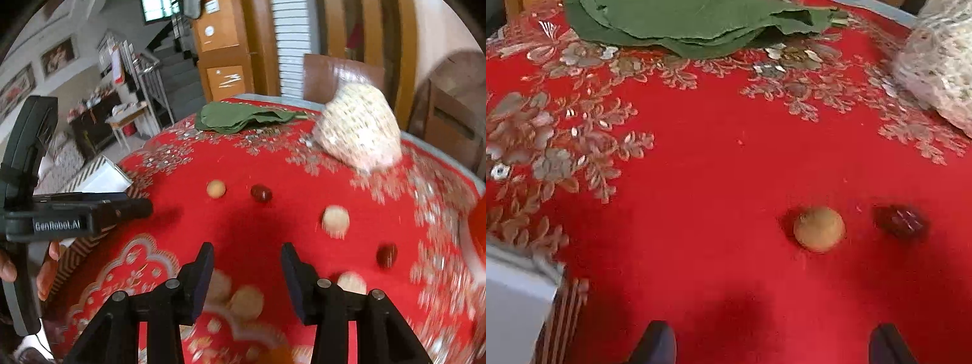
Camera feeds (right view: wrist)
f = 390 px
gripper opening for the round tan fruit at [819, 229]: 26 mm
